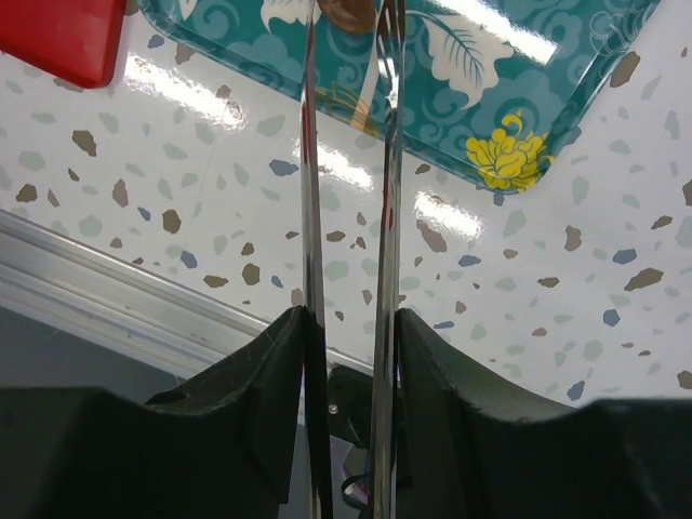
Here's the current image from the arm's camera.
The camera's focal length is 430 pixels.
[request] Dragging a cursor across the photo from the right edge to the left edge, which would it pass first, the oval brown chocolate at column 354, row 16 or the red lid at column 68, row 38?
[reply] The oval brown chocolate
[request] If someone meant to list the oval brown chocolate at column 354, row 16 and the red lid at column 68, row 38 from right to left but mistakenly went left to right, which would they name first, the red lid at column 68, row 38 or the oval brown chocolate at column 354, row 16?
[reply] The red lid
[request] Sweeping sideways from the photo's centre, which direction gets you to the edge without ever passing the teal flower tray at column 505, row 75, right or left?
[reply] Left
